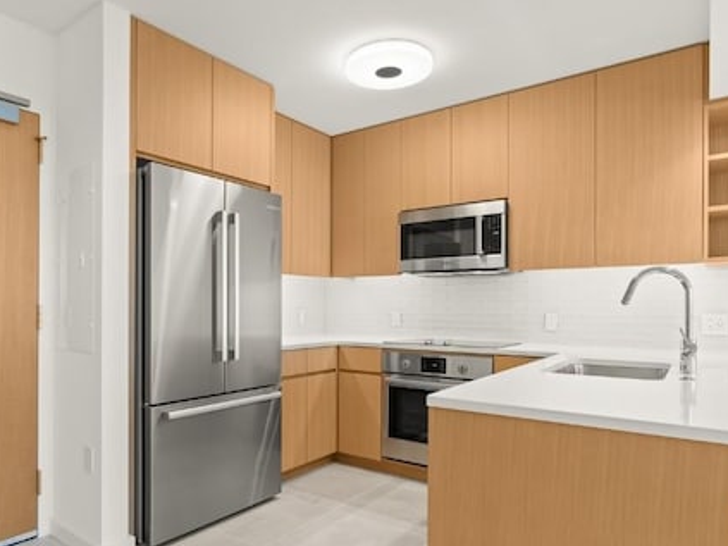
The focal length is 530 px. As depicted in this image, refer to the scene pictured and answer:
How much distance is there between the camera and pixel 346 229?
436cm

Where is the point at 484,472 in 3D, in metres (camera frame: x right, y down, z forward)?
(0.30, 0.50, 1.34)

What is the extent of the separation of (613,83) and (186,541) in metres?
3.50

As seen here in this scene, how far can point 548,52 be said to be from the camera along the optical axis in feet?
10.5

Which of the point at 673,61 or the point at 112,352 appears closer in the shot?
the point at 112,352

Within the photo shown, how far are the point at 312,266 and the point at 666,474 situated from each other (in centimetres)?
327

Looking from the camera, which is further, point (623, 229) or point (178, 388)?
point (623, 229)

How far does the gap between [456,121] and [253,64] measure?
1.51m

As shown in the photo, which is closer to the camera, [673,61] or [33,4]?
[33,4]

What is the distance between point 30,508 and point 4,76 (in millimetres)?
2136

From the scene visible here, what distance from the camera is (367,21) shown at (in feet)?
9.03

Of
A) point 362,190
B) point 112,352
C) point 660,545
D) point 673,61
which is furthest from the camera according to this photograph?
point 362,190

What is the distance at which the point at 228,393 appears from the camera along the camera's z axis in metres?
2.79

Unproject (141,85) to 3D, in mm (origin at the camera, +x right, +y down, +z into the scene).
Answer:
(-1086, -911, 2555)

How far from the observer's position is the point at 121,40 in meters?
2.49

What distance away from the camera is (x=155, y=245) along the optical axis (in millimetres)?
2480

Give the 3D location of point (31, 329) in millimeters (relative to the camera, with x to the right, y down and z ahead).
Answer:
(-1668, 283, 2495)

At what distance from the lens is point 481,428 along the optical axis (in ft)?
4.47

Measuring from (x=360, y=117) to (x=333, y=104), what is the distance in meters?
0.35

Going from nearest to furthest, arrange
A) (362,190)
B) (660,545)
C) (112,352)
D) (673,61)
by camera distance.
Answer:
(660,545) < (112,352) < (673,61) < (362,190)

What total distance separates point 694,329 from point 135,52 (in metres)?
3.41

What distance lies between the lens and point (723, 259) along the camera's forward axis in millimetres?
2972

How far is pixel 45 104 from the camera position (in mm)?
2628
